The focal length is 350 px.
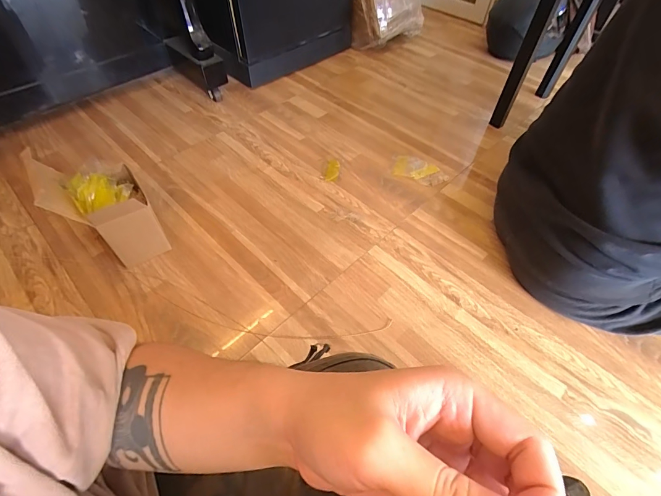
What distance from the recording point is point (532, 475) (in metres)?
0.146

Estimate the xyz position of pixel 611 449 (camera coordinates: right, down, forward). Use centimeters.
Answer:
(43.3, 31.1, 53.7)

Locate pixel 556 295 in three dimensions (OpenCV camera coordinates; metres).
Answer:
(0.410, 0.087, 0.630)

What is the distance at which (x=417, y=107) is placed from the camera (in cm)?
115.1

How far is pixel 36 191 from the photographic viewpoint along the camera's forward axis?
1.824 feet

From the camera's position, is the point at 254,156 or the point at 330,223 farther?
the point at 254,156

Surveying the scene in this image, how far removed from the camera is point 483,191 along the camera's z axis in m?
0.888

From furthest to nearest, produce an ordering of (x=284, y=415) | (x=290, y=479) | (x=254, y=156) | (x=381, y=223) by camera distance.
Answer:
1. (x=254, y=156)
2. (x=381, y=223)
3. (x=290, y=479)
4. (x=284, y=415)

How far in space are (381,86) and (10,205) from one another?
1.099 metres

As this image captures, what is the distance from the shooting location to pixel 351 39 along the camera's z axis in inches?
51.91

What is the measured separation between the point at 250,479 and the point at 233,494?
1.9cm

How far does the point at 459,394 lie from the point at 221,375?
0.160 m

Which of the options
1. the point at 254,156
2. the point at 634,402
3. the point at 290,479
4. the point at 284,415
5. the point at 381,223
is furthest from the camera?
the point at 254,156

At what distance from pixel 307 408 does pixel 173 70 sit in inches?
54.42

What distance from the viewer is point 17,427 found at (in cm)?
19.3

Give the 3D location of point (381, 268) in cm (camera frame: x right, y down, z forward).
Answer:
(11.0, 4.3, 75.1)

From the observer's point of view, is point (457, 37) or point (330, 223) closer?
point (330, 223)

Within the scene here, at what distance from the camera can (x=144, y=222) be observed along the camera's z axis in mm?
707

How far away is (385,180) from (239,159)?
1.327 ft

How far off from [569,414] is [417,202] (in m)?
0.515

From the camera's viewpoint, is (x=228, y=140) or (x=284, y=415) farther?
(x=228, y=140)

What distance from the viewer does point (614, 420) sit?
1.847 feet

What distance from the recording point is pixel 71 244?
784 mm
